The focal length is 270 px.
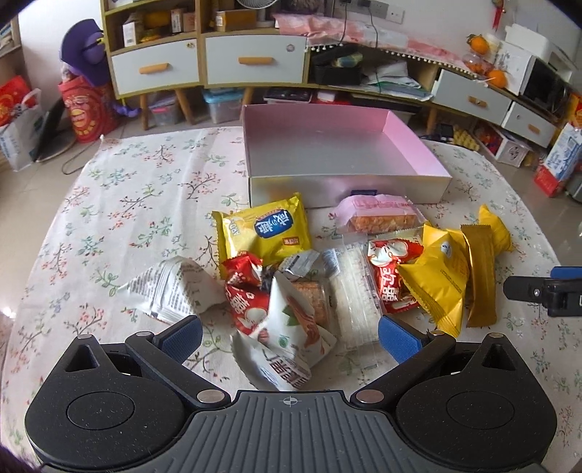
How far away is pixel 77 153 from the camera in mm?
909

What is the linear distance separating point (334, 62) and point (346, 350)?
38.65 inches

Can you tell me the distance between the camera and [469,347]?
0.265 feet

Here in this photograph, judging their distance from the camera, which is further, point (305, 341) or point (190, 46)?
point (190, 46)

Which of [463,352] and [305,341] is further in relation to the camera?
[305,341]

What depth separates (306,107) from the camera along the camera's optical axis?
38.4 cm

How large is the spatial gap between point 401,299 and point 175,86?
107.0cm

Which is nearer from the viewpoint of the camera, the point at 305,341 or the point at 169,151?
the point at 305,341

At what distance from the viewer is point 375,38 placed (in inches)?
29.30

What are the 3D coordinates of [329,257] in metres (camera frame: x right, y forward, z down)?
(0.033, 0.237, 0.005)

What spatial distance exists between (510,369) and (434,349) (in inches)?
1.19

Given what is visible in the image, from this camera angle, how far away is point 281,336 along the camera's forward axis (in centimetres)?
16.0

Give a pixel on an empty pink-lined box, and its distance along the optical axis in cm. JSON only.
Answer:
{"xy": [342, 146], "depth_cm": 38.5}

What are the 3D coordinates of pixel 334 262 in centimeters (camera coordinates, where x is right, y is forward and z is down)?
(3.6, 23.0, 0.9)

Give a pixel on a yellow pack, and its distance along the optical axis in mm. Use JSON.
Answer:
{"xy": [265, 229], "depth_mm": 231}

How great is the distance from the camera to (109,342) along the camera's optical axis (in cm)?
19.1

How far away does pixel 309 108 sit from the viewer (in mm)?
386

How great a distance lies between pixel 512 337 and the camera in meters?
0.21

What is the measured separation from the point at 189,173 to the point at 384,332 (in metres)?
0.30

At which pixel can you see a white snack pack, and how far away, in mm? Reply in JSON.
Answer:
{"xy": [287, 328], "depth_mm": 162}

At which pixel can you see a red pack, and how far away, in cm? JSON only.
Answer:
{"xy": [247, 295], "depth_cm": 19.5}
